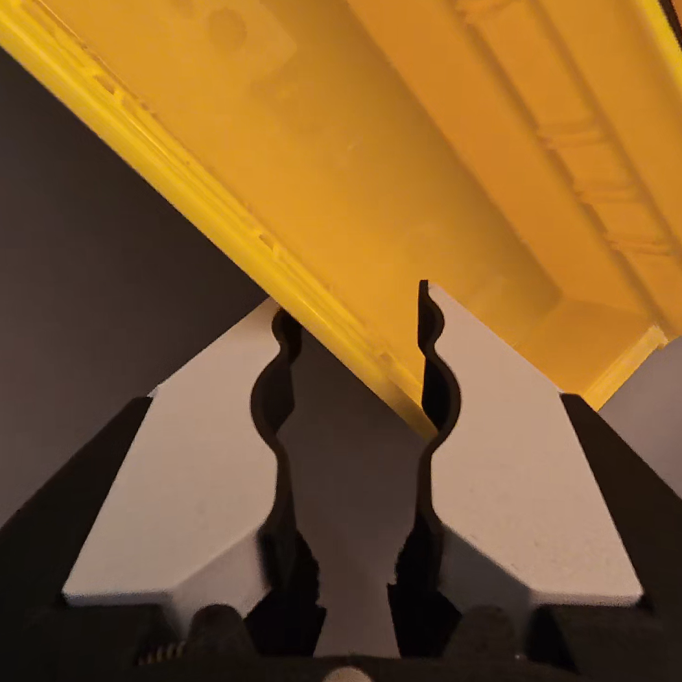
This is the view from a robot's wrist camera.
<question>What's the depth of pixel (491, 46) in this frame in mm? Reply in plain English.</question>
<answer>Somewhere near 155 mm.</answer>
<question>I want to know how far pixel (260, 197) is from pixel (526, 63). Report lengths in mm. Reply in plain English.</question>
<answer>I get 101 mm.</answer>
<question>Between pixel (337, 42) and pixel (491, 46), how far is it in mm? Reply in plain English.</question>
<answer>I'd say 63 mm.</answer>
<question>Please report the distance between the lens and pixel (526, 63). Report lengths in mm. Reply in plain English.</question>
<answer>151 mm from the camera.</answer>
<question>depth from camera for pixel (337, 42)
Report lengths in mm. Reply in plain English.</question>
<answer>I'd say 192 mm.</answer>
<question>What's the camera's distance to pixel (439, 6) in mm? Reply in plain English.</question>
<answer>I'd estimate 158 mm.</answer>
